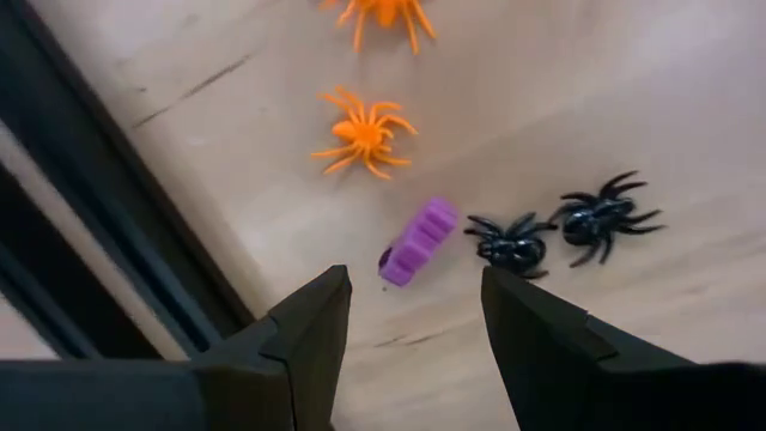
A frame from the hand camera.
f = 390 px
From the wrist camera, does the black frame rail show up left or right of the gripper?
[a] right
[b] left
[b] left
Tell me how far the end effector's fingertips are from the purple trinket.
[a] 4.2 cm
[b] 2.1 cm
[b] 2.1 cm
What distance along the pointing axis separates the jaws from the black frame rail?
2.3 cm.
